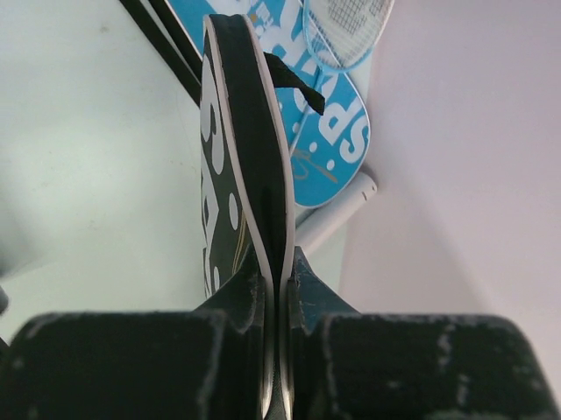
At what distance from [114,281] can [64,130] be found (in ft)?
0.79

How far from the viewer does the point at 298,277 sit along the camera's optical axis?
0.10 m

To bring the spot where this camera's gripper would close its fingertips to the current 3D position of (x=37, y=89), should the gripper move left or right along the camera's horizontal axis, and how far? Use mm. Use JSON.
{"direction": "left", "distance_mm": 249}

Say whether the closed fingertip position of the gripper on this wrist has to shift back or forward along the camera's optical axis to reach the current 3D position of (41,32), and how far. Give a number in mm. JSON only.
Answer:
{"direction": "forward", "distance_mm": 176}

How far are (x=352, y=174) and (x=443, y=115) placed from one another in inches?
8.70

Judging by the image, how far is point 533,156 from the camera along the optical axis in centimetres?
51.4

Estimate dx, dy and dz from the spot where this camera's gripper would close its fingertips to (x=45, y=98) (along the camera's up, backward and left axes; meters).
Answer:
(0.137, -0.203, 0.246)

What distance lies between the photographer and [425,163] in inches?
26.24

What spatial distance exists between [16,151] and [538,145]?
2.226 ft

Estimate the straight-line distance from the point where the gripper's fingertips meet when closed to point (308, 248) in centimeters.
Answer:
58.3

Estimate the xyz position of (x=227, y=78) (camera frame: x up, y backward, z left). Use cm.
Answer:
(5.0, -12.8, 2.1)

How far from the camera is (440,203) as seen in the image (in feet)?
2.21

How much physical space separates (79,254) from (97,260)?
2.8 centimetres

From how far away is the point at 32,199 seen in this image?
39.0 centimetres

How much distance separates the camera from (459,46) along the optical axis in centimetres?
53.5

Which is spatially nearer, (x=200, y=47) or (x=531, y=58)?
(x=200, y=47)

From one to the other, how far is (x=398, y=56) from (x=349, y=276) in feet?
2.03

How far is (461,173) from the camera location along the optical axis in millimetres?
616

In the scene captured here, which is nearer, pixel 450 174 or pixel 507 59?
pixel 507 59

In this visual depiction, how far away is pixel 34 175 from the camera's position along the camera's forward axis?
38.0 centimetres

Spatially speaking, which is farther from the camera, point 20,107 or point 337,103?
point 337,103

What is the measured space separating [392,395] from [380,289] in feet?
3.12

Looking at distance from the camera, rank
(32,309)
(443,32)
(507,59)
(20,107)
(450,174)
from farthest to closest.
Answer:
(450,174) → (443,32) → (507,59) → (32,309) → (20,107)

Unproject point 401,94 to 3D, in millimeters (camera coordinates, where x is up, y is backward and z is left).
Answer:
(226, -647, -225)

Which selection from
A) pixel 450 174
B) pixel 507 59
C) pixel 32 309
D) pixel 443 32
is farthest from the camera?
pixel 450 174

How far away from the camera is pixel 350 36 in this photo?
1.867ft

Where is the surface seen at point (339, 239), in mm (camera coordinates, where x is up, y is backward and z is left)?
(-71, -915, -150)
